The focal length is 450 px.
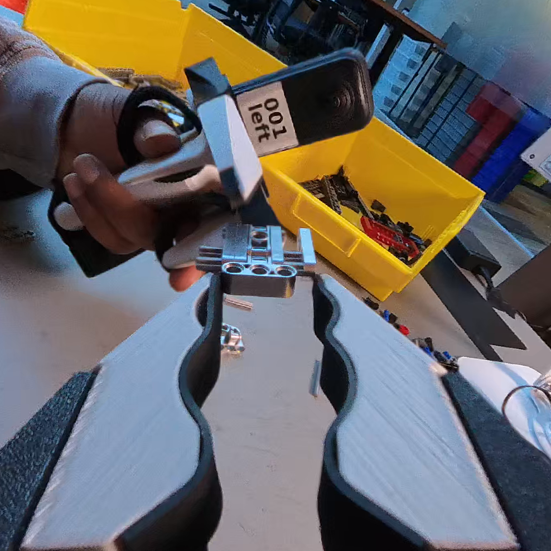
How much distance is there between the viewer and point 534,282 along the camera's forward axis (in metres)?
2.204

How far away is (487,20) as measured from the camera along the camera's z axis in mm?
5134

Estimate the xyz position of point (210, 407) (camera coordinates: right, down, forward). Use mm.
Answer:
(-40, 83, 264)

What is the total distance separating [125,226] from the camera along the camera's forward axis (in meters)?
0.241

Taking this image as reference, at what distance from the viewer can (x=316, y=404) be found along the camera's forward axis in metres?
0.308

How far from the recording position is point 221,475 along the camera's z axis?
23.0cm

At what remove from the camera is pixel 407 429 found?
0.258ft

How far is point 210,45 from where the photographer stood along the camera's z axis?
686 millimetres

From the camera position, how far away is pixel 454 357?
45.6cm

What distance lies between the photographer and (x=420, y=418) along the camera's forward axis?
81 mm
